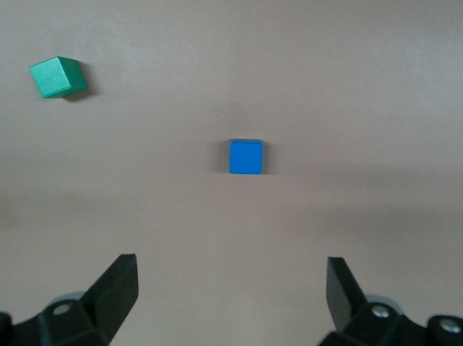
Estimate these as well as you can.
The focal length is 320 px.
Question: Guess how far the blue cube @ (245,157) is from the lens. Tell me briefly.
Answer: 49.6 centimetres or so.

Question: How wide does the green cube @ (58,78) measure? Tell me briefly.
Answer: Approximately 6.8 centimetres.

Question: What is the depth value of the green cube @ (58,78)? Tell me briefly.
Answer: 47.6 centimetres from the camera.

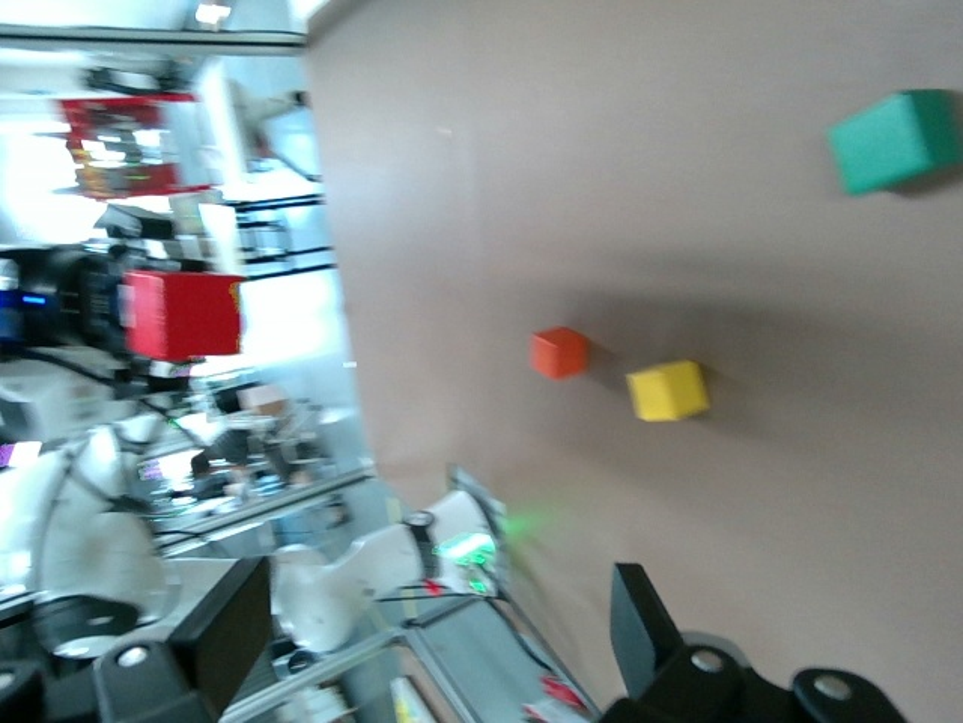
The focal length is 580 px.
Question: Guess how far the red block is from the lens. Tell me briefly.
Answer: 36.3 centimetres or so.

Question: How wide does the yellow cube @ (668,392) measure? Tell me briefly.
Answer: Approximately 7.4 centimetres.

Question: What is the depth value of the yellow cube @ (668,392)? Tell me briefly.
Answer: 58.2 centimetres from the camera.

